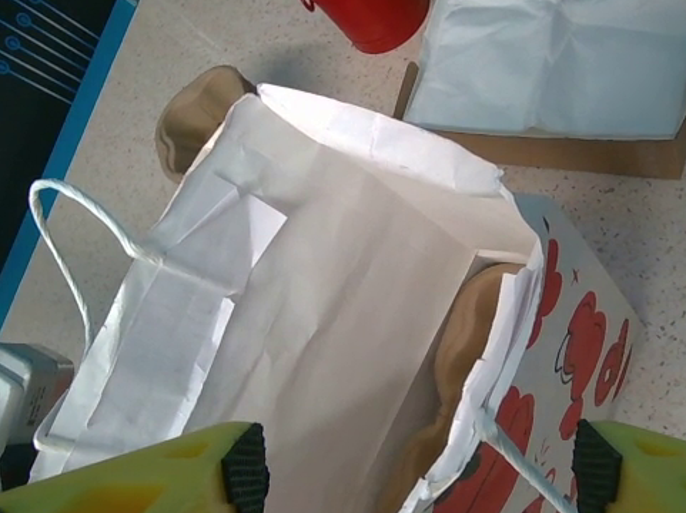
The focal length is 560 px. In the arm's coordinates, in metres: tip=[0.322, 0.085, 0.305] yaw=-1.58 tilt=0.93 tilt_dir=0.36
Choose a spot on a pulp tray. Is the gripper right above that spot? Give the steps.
Pulp tray: pixel (468, 349)
Spot straight below the gripper: (631, 459)
Offset right in the picture ≈ -0.088 m
Offset up in the picture ≈ 0.069 m
Picture right, in the arm's axes = (cos(yaw), sin(yaw)) = (cos(-1.58), sin(-1.58)) = (-0.009, -1.000)
Picture up, in the arm's axes = (-sin(yaw), cos(yaw)) = (1.000, -0.009)
Move = offset right × picture right + offset up × picture up = -0.088 × (-0.009, -1.000) + 0.069 × (1.000, -0.009) = (0.070, 0.087) m
New position = tip + move = (0.322, 0.085) + (0.070, 0.087) = (0.392, 0.172) m
Length of the move = √(0.070² + 0.087²) = 0.112 m
Lined up (within 0.02 m)? 0.112 ≥ 0.02, so no
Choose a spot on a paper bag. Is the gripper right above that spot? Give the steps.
Paper bag: pixel (351, 321)
Spot straight below the gripper: (631, 459)
Offset right in the picture ≈ -0.115 m
Offset up in the picture ≈ 0.070 m
Picture right, in the arm's axes = (cos(yaw), sin(yaw)) = (cos(-1.58), sin(-1.58)) = (-0.009, -1.000)
Picture up, in the arm's axes = (-sin(yaw), cos(yaw)) = (1.000, -0.009)
Move = offset right × picture right + offset up × picture up = -0.115 × (-0.009, -1.000) + 0.070 × (1.000, -0.009) = (0.071, 0.114) m
New position = tip + move = (0.322, 0.085) + (0.071, 0.114) = (0.393, 0.199) m
Length of the move = √(0.071² + 0.114²) = 0.134 m
Lined up (within 0.02 m)? 0.134 ≥ 0.02, so no
